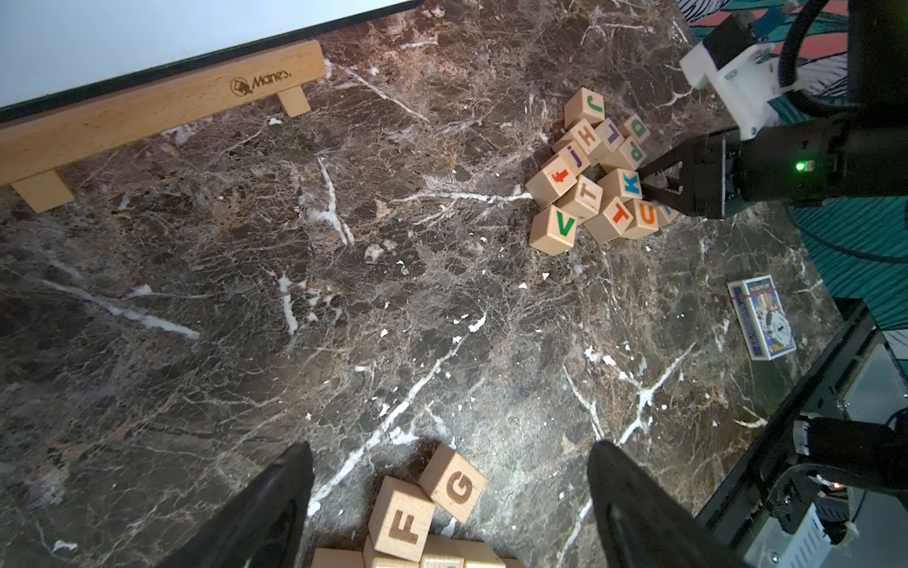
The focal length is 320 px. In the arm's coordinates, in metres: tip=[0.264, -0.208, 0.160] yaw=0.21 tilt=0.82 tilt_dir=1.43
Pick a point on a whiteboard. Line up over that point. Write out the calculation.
Whiteboard: at (71, 44)
Going straight down, the gripper lands at: (374, 410)
Error right in the image ≈ -0.166 m
Error up in the image ≈ 0.165 m
Image right, in the arm's axes = (cos(yaw), sin(yaw)) = (cos(0.21), sin(0.21)) = (0.978, 0.208)
Image up, in the arm's axes = (-sin(yaw), cos(yaw)) = (-0.208, 0.978)
Move = error right × image right + error up × image up = -0.166 × (0.978, 0.208) + 0.165 × (-0.208, 0.978) = (-0.197, 0.127) m
Goal = tip + move = (0.264, -0.208) + (-0.197, 0.127) = (0.067, -0.081) m
Length of the move = √((-0.197)² + 0.127²) = 0.234 m
Lined up before moving (within 0.02 m)? 0.234 ≥ 0.02, so no
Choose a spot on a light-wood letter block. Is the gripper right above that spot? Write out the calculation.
Light-wood letter block: at (553, 231)
Going straight down, the gripper lands at: (374, 410)
Error right in the image ≈ 0.144 m
Error up in the image ≈ 0.136 m
Image right, in the arm's axes = (cos(yaw), sin(yaw)) = (cos(0.21), sin(0.21)) = (0.978, 0.208)
Image up, in the arm's axes = (-sin(yaw), cos(yaw)) = (-0.208, 0.978)
Move = error right × image right + error up × image up = 0.144 × (0.978, 0.208) + 0.136 × (-0.208, 0.978) = (0.113, 0.163) m
Goal = tip + move = (0.264, -0.208) + (0.113, 0.163) = (0.377, -0.045) m
Length of the move = √(0.113² + 0.163²) = 0.198 m
Lined up (within 0.02 m)? 0.198 ≥ 0.02, so no
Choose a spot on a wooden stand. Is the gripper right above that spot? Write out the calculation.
Wooden stand: at (92, 137)
Going straight down, the gripper lands at: (374, 410)
Error right in the image ≈ -0.158 m
Error up in the image ≈ 0.131 m
Image right, in the arm's axes = (cos(yaw), sin(yaw)) = (cos(0.21), sin(0.21)) = (0.978, 0.208)
Image up, in the arm's axes = (-sin(yaw), cos(yaw)) = (-0.208, 0.978)
Move = error right × image right + error up × image up = -0.158 × (0.978, 0.208) + 0.131 × (-0.208, 0.978) = (-0.182, 0.095) m
Goal = tip + move = (0.264, -0.208) + (-0.182, 0.095) = (0.082, -0.113) m
Length of the move = √((-0.182)² + 0.095²) = 0.205 m
Lined up (within 0.02 m)? 0.205 ≥ 0.02, so no
